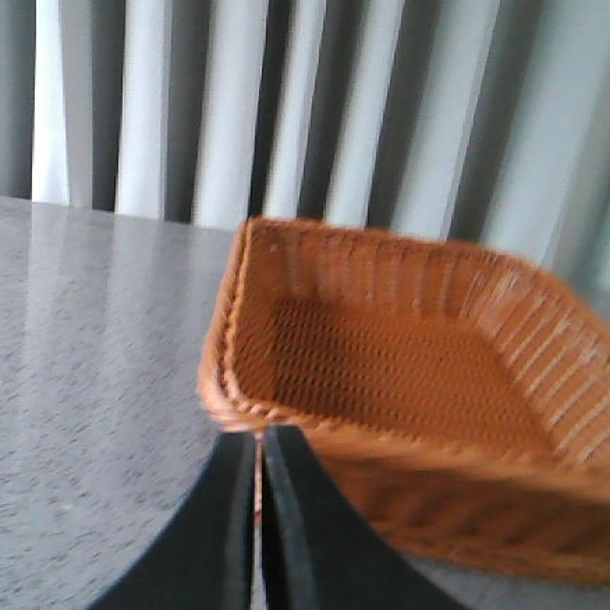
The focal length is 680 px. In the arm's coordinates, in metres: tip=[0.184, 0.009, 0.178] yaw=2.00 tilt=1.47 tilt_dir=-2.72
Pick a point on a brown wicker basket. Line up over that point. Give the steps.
Brown wicker basket: at (603, 403)
Where the gripper would land: below the image
Error right in the image ≈ 0.209 m
Error up in the image ≈ 0.232 m
Image right, in the arm's axes = (cos(yaw), sin(yaw)) = (cos(2.00), sin(2.00)) = (-0.416, 0.909)
Image up, in the arm's axes = (-sin(yaw), cos(yaw)) = (-0.909, -0.416)
Move = error right · image right + error up · image up = 0.209 · (-0.416, 0.909) + 0.232 · (-0.909, -0.416) = (-0.298, 0.093) m
Target = tip + move = (0.184, 0.009) + (-0.298, 0.093) = (-0.114, 0.102) m
Distance to move = √((-0.298)² + 0.093²) = 0.312 m
Lined up before moving (within 0.02 m)? 0.312 ≥ 0.02, so no
